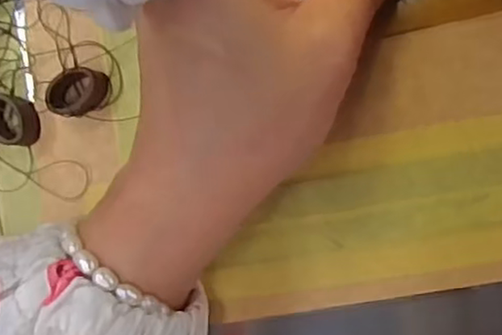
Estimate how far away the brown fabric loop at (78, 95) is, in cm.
22.3
